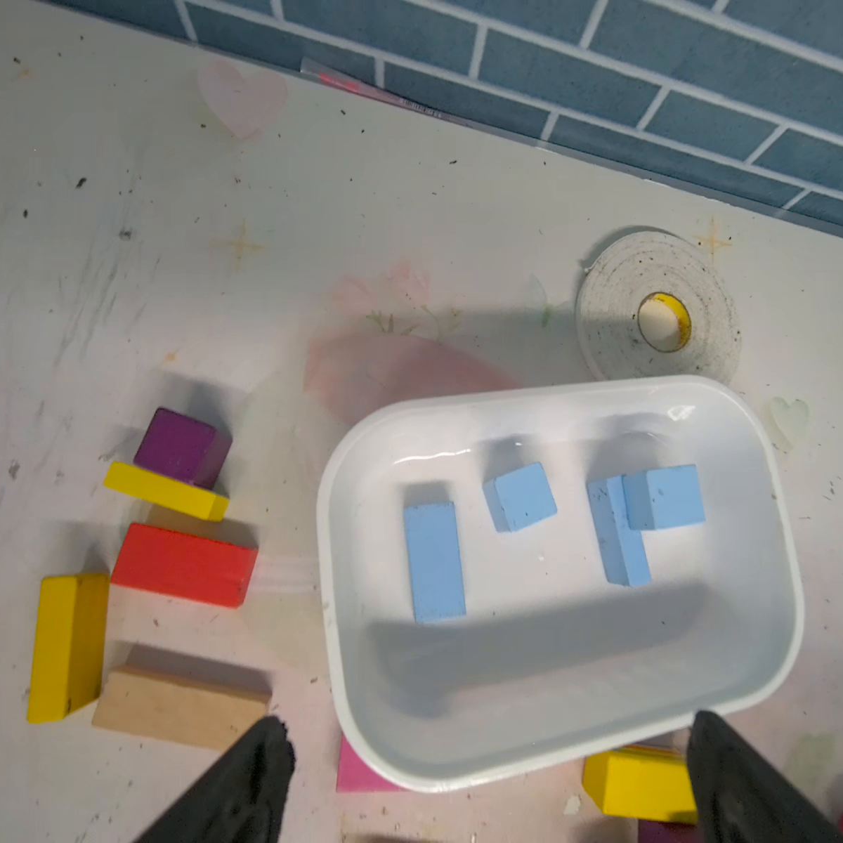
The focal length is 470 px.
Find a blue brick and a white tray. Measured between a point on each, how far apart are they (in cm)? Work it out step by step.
Blue brick: pixel (428, 522), depth ≈ 26.5 cm
White tray: pixel (578, 665), depth ≈ 28.4 cm
Difference in the image plane ≈ 12.1 cm
Depth difference = 28.4 - 26.5 = 1.9 cm
Distance = √(difference in the image plane² + depth difference²) = √(12.1² + 1.9²) = 12.2 cm
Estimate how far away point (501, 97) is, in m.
0.316
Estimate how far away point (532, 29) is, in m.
0.275
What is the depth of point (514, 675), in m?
0.275
